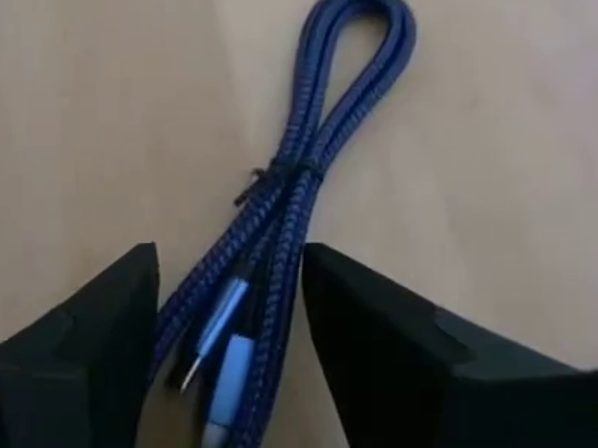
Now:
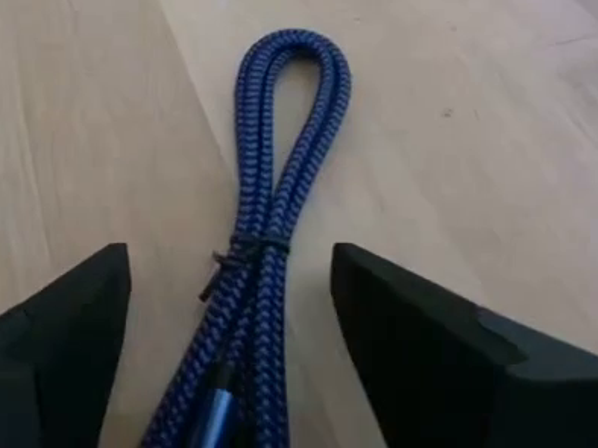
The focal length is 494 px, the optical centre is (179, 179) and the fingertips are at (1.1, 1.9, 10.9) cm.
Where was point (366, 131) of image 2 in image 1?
[394, 116]
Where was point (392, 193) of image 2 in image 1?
[407, 177]
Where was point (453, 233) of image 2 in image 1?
[450, 226]
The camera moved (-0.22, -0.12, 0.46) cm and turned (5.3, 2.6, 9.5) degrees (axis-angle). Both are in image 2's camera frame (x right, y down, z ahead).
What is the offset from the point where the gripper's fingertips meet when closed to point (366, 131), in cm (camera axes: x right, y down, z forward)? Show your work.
Match in image 1: (394, 116)
Lens distortion: small
Corrected for the turn = (394, 116) rotated by (-5.3, -2.6, -9.5) degrees = (357, 131)
Shift in x = 357 - 366 = -9 px, too small to triangulate
Estimated depth ~ 13.2 cm
Right of the camera = (x - centre x) * depth / focal length = (366 - 179) * 13.2 / 494 = 5.0 cm
Down from the camera = (y - centre y) * depth / focal length = (131 - 179) * 13.2 / 494 = -1.3 cm
From the fingertips = (right, down, depth) - fingertips = (5.0, -1.3, 13.2) - (1.1, 1.9, 10.9) = (3.9, -3.2, 2.3) cm
If I closed now, would that point be between the fingertips? no
